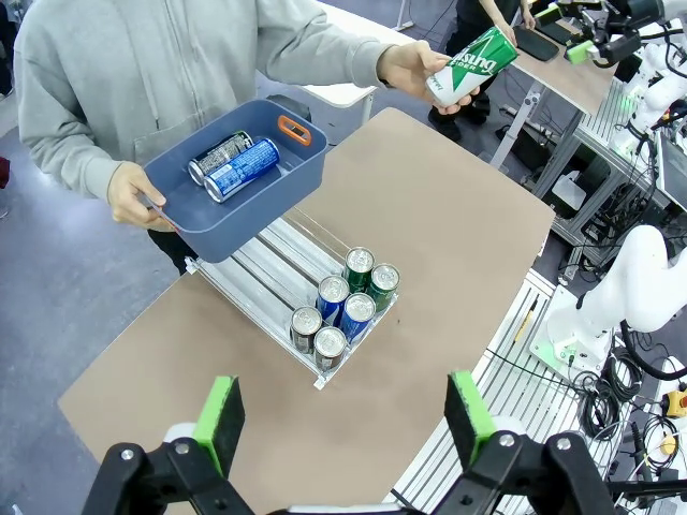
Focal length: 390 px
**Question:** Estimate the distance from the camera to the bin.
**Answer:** About 599 millimetres.

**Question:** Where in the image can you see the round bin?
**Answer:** No round bin in view, so I can't say.

